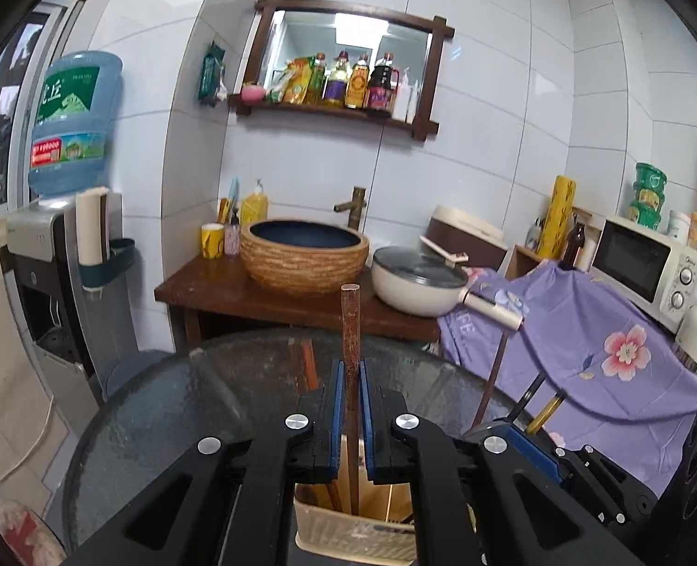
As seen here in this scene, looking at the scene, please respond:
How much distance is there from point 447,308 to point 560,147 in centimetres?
103.2

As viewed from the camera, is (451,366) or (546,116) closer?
(451,366)

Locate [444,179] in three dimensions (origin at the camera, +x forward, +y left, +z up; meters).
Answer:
(1.019, -0.374, 0.409)

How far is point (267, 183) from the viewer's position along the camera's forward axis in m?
1.00

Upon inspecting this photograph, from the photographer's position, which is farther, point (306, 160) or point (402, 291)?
point (306, 160)

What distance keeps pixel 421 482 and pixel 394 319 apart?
689mm

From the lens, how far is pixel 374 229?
42.92 inches

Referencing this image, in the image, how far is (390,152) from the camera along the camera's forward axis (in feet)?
3.20

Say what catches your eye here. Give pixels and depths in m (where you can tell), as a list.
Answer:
- glass table (168, 399)
- water dispenser (71, 204)
- brown chopstick (350, 334): 0.115 m

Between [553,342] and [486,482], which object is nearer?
[486,482]

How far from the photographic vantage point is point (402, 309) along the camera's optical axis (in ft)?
2.48

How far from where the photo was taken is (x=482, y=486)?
54mm

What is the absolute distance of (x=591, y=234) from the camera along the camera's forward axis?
0.76 m

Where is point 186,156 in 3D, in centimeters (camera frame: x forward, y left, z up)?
(69.0, 48.4, 38.3)

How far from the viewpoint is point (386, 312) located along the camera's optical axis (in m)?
0.76

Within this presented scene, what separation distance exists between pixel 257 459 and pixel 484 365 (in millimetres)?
747

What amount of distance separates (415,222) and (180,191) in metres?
0.85

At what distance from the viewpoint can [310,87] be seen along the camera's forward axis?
801mm
